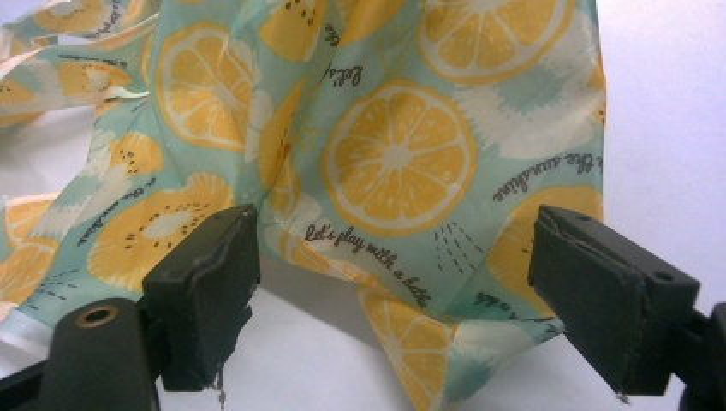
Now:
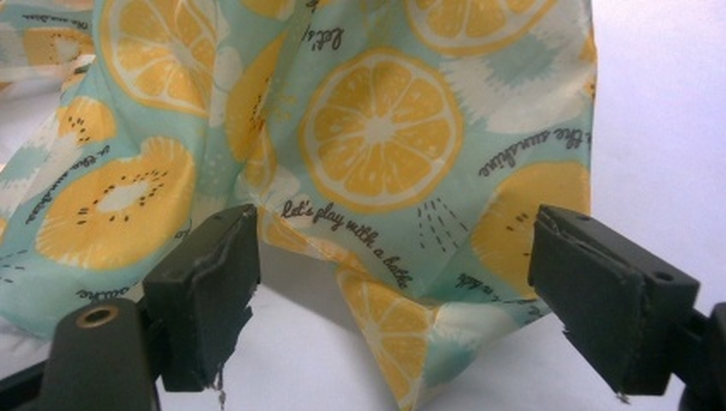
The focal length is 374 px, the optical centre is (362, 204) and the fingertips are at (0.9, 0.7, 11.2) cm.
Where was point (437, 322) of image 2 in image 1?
[456, 339]
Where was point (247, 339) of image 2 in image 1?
[269, 355]
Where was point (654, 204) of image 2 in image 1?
[675, 222]
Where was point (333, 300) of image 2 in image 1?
[356, 318]
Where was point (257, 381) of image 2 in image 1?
[281, 396]
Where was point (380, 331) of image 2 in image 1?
[402, 347]
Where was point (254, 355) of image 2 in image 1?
[275, 370]
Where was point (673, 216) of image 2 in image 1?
[694, 232]
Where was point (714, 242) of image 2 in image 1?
out of view
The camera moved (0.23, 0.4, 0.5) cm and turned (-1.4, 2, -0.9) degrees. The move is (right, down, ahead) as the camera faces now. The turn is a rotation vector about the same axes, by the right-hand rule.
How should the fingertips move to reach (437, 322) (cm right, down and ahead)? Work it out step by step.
Match in image 1: (456, 339)
Lens distortion: small
Without the rotation = (456, 339) rotated by (1.4, -2, 0.9) degrees = (439, 329)
Disparity in y = 329 - 322 = 7 px, too small to triangulate
Depth by eye ≈ 10.8 cm
Right of the camera = (x - centre x) × depth / focal length = (437 - 362) × 10.8 / 374 = 2.2 cm
Down from the camera = (y - centre y) × depth / focal length = (322 - 204) × 10.8 / 374 = 3.4 cm
From the fingertips = (right, down, depth) - fingertips = (2.2, 3.4, 10.8) - (0.9, 0.7, 11.2) = (1.3, 2.7, -0.4) cm
Between the fingers? no
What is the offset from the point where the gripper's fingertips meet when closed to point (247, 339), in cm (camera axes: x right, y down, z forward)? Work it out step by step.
Match in image 1: (269, 355)
Lens distortion: small
Without the rotation = (269, 355) rotated by (1.4, -2, 0.9) degrees = (254, 344)
Disparity in x = 254 - 247 = 7 px, too small to triangulate
Depth by eye ≈ 14.9 cm
Right of the camera = (x - centre x) × depth / focal length = (247 - 362) × 14.9 / 374 = -4.6 cm
Down from the camera = (y - centre y) × depth / focal length = (339 - 204) × 14.9 / 374 = 5.4 cm
From the fingertips = (right, down, depth) - fingertips = (-4.6, 5.4, 14.9) - (0.9, 0.7, 11.2) = (-5.5, 4.7, 3.7) cm
Between the fingers? no
